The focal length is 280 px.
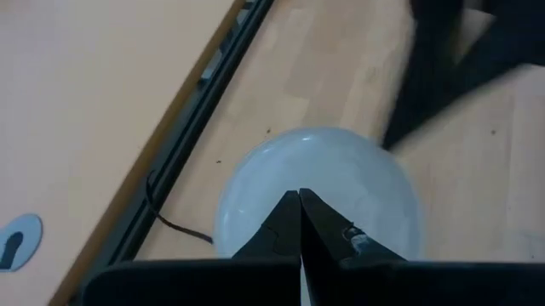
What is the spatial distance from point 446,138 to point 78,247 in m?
0.464

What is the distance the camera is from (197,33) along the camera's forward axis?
1.542 ft

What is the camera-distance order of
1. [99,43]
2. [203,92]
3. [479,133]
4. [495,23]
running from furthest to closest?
[99,43], [203,92], [479,133], [495,23]

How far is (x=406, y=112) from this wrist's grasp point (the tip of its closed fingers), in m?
0.065

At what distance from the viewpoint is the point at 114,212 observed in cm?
36.3

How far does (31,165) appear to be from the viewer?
0.424m

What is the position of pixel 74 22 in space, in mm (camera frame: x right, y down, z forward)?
(-423, -283, 577)

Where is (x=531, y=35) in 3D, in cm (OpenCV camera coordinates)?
(10.7, -5.0, 11.3)

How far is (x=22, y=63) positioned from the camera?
0.552m

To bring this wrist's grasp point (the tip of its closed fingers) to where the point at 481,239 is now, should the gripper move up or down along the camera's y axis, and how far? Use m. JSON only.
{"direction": "down", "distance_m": 0.061}

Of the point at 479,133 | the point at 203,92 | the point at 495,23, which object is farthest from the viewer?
the point at 203,92

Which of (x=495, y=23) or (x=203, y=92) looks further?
(x=203, y=92)

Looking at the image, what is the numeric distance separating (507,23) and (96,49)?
0.611m

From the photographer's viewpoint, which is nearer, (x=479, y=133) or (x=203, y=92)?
(x=479, y=133)

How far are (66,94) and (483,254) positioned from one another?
0.636m

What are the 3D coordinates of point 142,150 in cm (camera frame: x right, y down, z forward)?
(-18.8, -0.8, 39.3)

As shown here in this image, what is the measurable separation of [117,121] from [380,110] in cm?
38.6

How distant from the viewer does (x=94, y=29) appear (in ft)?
1.802

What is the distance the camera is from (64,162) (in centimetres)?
41.2

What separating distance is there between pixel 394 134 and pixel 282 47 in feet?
1.123

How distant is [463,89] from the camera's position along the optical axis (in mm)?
118

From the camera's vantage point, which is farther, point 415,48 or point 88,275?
point 88,275

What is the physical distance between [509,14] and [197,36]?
0.445 meters

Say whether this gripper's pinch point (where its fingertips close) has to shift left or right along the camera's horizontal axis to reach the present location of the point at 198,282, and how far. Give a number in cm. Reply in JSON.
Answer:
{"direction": "left", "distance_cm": 2.0}

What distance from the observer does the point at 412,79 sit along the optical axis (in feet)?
0.414

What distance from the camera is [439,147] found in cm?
30.8

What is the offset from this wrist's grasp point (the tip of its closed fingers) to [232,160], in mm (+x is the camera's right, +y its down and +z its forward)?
(-64, -13, 247)
